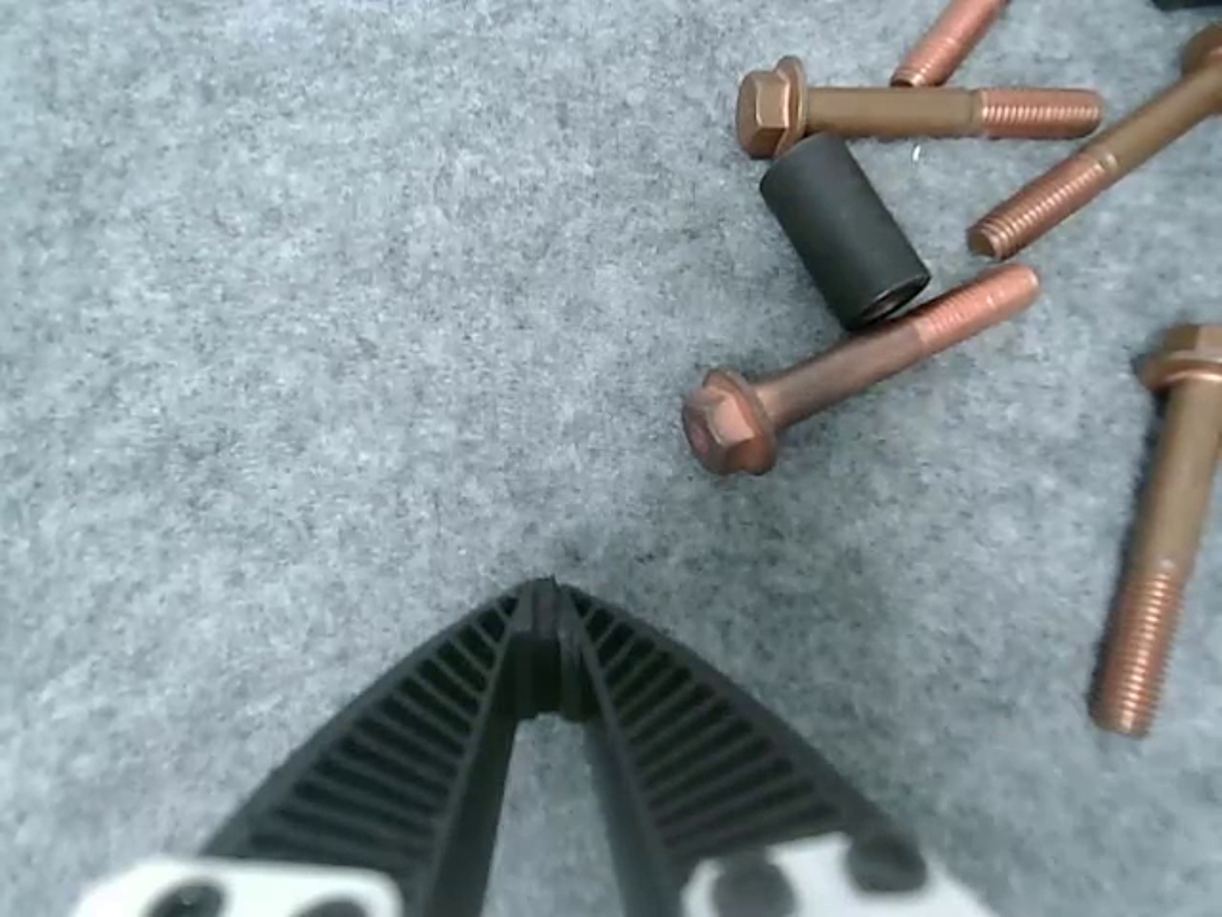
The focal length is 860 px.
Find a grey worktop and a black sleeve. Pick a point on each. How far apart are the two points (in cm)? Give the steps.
Grey worktop: pixel (270, 287), depth ≈ 16.9 cm
Black sleeve: pixel (844, 228), depth ≈ 15.9 cm
Difference across the image ≈ 11.0 cm
Depth difference = 16.9 − 15.9 = 1.0 cm
Total distance = √(difference across the image² + depth difference²) = √(11.0² + 1.0²) = 11.0 cm
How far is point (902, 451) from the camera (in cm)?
16.3
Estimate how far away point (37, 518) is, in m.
0.156
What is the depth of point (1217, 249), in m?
0.177
